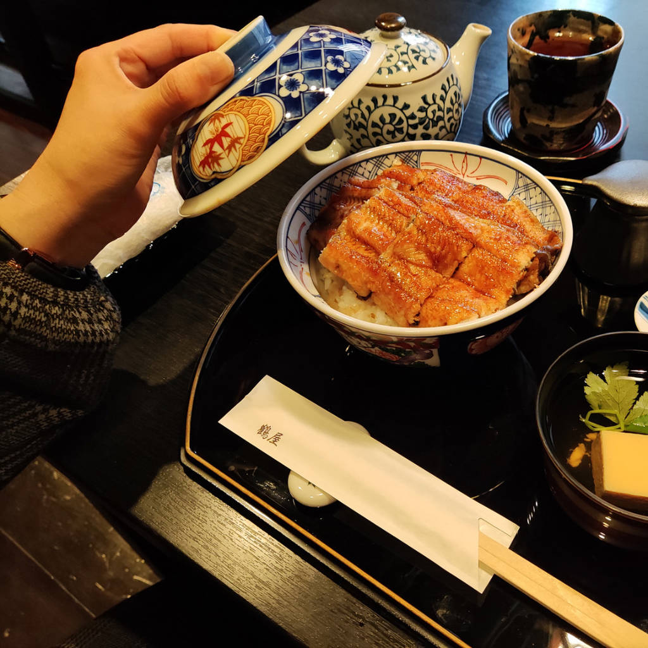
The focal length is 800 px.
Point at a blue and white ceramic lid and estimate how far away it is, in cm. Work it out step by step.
Location: (267, 107)
Opposite edges: (178, 189), (349, 31)
Apparent span = √((349 - 178)² + (189 - 31)²) = 233 px
Physical span ≈ 11.7 cm
Distance from the camera = focal length · physical span / apparent span = 800 · 11.7 / 233 = 40.2 cm
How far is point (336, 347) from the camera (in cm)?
45.9
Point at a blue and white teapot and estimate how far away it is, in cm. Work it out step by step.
Location: (407, 90)
Opposite edges: (313, 163), (484, 26)
Apparent span = √((484 - 313)² + (163 - 26)²) = 219 px
Physical span ≈ 13.8 cm
Distance from the camera = focal length · physical span / apparent span = 800 · 13.8 / 219 = 50.4 cm
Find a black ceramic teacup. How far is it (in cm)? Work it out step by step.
Location: (559, 76)
Opposite edges: (541, 149), (576, 9)
Apparent span = √((576 - 541)² + (149 - 9)²) = 144 px
Physical span ≈ 9.3 cm
Distance from the camera = focal length · physical span / apparent span = 800 · 9.3 / 144 = 51.7 cm
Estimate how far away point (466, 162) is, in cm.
47.8
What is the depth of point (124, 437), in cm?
43.9
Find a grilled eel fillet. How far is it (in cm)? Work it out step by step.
Location: (431, 244)
Opposite edges: (311, 228), (551, 262)
Apparent span = √((551 - 311)² + (262 - 228)²) = 242 px
Physical span ≈ 13.0 cm
Distance from the camera = focal length · physical span / apparent span = 800 · 13.0 / 242 = 43.0 cm
